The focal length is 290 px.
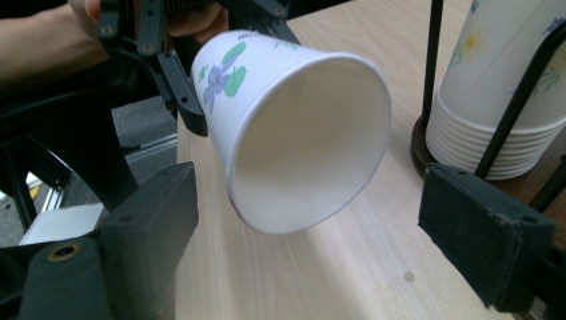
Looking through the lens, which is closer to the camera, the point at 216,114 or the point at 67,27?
the point at 216,114

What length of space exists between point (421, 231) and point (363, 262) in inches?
1.74

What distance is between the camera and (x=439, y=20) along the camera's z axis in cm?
17.6

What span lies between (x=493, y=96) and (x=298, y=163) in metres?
0.115

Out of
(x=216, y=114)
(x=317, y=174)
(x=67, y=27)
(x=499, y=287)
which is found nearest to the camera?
(x=499, y=287)

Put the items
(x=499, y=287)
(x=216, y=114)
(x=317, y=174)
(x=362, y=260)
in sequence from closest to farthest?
(x=499, y=287) → (x=216, y=114) → (x=317, y=174) → (x=362, y=260)

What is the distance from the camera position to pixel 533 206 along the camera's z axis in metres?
0.147

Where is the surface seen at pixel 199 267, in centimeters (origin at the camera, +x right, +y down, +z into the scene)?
(-5.9, 7.8, 20.8)

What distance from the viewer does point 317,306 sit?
176mm

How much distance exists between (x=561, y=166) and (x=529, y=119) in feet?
0.126

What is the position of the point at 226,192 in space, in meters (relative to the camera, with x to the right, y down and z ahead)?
(-0.048, 0.028, 0.249)

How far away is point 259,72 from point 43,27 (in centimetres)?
30.8

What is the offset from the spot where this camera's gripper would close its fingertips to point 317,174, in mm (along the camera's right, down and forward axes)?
(7, 0, 18)

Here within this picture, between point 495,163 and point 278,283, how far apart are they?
15.8 centimetres

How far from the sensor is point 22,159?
1.190 meters

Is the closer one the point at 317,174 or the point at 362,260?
the point at 317,174

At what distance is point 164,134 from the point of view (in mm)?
1452

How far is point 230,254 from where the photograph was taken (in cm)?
21.0

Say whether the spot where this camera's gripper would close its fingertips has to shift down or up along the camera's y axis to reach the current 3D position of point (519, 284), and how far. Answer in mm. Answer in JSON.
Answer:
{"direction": "down", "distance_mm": 22}

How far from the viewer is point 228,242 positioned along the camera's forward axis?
217 mm

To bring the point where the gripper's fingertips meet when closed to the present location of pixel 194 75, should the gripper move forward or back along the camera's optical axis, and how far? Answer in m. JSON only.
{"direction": "forward", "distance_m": 0.024}

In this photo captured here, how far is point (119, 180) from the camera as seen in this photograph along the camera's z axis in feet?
1.460

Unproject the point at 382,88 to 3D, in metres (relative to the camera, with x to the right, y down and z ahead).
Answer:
(0.035, -0.025, 0.100)

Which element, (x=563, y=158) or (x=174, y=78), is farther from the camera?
(x=563, y=158)

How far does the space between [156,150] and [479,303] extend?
1.418 meters

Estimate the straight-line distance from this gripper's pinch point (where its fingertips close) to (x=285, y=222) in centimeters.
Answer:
2.1

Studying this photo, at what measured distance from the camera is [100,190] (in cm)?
44.6
